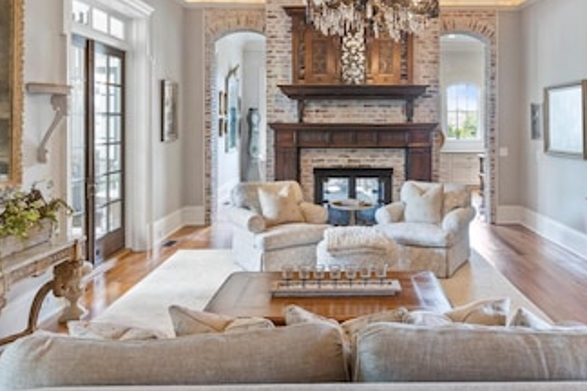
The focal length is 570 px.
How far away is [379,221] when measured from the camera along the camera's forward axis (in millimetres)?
6003

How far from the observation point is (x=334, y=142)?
7.54m

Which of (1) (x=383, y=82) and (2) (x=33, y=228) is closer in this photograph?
(2) (x=33, y=228)

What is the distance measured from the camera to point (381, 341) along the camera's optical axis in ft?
5.09

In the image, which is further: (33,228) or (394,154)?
(394,154)

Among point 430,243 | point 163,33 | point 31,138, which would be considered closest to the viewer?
point 31,138

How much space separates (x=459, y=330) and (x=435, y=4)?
3.06m

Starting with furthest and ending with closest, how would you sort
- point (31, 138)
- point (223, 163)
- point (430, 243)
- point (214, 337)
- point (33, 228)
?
point (223, 163) > point (430, 243) > point (31, 138) > point (33, 228) > point (214, 337)

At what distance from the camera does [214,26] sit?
25.7ft

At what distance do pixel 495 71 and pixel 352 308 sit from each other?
542 cm

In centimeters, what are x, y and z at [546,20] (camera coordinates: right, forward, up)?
(315, 659, 217)

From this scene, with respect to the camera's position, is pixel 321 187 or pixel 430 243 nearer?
pixel 430 243

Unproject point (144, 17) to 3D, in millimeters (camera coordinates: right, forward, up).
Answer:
(-1653, 6339, 2008)

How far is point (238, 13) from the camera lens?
7740mm

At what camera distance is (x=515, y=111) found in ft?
24.9

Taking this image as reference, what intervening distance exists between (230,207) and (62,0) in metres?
2.49

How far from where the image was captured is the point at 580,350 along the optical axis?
1.48 meters

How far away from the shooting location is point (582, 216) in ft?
19.5

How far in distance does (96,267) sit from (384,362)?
4906 mm

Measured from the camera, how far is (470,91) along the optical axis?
11665 millimetres

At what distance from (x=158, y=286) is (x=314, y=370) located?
394 cm

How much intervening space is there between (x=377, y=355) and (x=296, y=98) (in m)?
6.30

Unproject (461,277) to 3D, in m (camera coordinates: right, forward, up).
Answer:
(1.58, 5.33, -0.76)
